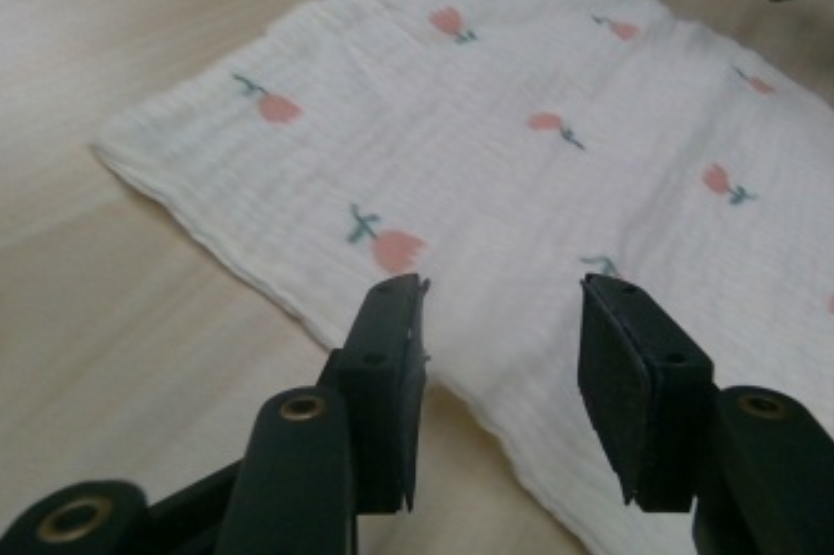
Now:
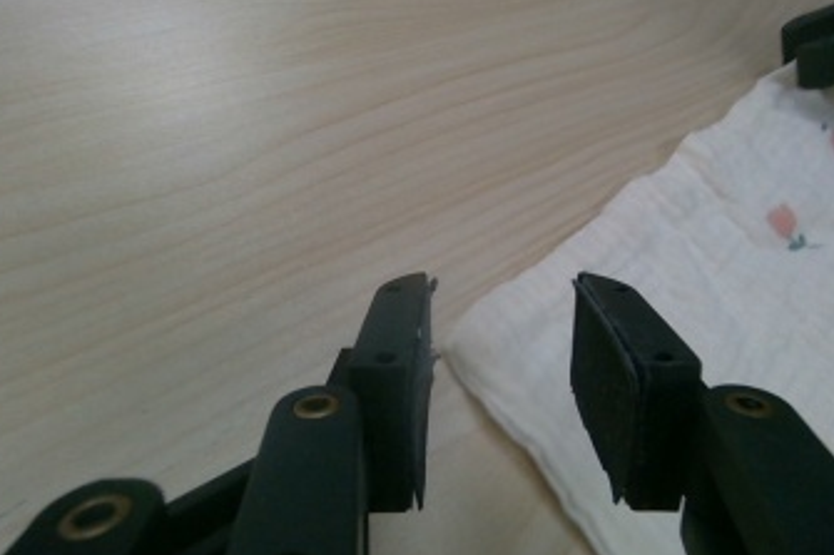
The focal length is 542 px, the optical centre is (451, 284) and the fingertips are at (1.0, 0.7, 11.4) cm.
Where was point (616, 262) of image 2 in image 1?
[269, 66]
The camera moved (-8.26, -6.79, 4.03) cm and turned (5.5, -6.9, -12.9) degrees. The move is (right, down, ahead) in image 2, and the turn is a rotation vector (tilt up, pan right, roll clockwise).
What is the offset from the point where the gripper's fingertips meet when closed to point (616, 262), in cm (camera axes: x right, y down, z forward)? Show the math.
In image 1: (269, 66)
Lens distortion: small
Without the rotation = (269, 66) rotated by (-5.5, 6.9, 12.9) degrees = (387, 103)
Disparity in x = 387 - 616 = -229 px
Pixels from centre = 387 - 451 = -64 px
Depth = (focal length * move right - pixels from centre * move ahead) / disparity = (542 * (-8.26) - (-64) * 4.03) / (-229) = (-4476.92 - (-257.92)) / (-229) = -4219 / (-229) = 18.4 cm
Right of the camera = (x - centre x) * depth / focal length = (616 - 451) * 18.4 / 542 = 5.6 cm
Down from the camera = (y - centre y) * depth / focal length = (262 - 284) * 18.4 / 542 = -0.7 cm
Offset = (right, down, depth) - fingertips = (5.6, -0.7, 18.4) - (1.0, 0.7, 11.4) = (4.6, -1.4, 7.0) cm
Between the fingers? no
